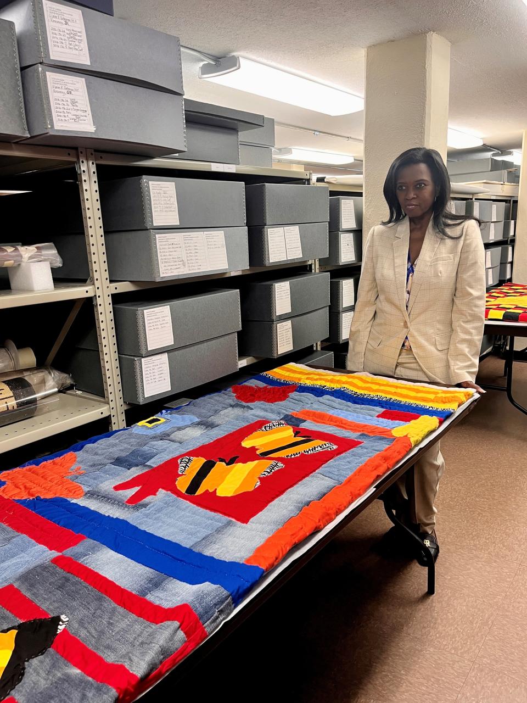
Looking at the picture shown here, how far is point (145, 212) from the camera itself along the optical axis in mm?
1686

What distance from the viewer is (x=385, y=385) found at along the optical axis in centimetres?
184

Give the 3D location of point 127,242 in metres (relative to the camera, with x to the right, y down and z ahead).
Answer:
(-0.45, -0.36, 1.74)

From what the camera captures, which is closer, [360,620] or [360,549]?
[360,620]

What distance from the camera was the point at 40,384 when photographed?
5.71ft

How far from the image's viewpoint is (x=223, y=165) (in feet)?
6.79

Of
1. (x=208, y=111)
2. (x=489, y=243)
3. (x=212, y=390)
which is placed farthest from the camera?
(x=489, y=243)

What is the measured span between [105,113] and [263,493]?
1.09m

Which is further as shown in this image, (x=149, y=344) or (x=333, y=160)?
(x=333, y=160)

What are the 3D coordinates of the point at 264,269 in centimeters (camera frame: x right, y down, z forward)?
(0, -38, 240)

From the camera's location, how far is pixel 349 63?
3143 mm

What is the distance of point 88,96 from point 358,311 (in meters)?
1.23

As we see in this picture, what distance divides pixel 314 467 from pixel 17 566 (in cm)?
67

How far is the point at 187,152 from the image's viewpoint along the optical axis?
80.6 inches

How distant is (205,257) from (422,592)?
147 centimetres

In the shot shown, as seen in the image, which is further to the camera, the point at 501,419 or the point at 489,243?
the point at 489,243

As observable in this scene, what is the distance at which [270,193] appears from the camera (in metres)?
2.23

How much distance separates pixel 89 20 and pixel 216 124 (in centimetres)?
82

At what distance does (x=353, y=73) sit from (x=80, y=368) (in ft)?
8.74

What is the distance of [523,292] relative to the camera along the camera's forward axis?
4.23 metres

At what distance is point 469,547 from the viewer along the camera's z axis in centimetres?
218

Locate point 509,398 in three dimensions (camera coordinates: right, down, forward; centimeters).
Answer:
(170, 32, 361)

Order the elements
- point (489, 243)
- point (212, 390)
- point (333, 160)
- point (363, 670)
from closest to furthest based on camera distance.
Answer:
point (363, 670) → point (212, 390) → point (489, 243) → point (333, 160)
